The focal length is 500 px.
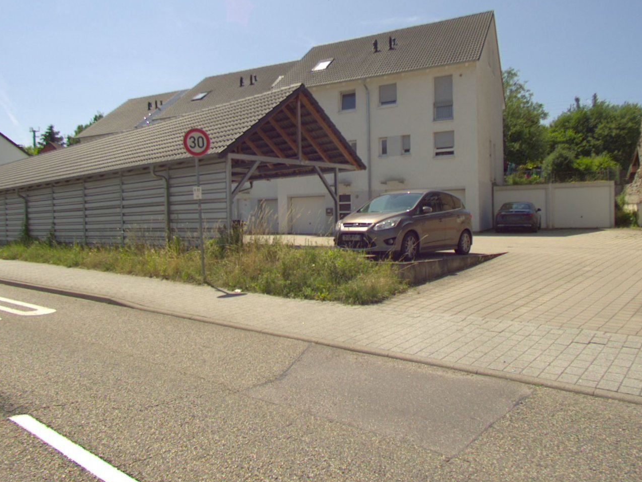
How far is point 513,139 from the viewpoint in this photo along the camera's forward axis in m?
46.9

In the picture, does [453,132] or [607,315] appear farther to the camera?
[453,132]

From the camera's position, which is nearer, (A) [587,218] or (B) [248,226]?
(B) [248,226]

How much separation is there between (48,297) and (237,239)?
416 centimetres

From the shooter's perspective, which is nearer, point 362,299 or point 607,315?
point 607,315

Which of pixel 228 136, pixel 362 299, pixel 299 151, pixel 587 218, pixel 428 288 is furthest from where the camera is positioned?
pixel 587 218

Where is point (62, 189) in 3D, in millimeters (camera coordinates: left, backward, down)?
(10049, -18996, -1944)

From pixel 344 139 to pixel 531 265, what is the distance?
7079 millimetres

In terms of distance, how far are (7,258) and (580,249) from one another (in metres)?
19.8

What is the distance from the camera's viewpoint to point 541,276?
33.1ft

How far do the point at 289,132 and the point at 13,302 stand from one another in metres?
9.90

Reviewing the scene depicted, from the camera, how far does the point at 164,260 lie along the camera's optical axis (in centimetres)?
1182

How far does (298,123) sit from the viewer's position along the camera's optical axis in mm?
14650

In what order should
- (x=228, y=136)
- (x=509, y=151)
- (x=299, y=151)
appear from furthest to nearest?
(x=509, y=151) > (x=299, y=151) > (x=228, y=136)

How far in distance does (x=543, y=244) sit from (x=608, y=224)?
1296 centimetres

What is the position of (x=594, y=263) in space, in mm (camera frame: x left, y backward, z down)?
(-6022, -11382, 484)

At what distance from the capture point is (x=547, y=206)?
28.1 metres

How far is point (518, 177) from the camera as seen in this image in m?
34.7

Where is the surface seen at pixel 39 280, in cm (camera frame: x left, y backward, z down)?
(705, -1231, 96)

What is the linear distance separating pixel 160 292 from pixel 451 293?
18.1 feet

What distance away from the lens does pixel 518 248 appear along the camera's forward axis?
49.9 ft

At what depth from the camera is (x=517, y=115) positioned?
47.4 metres

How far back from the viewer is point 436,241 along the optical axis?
11.4 metres
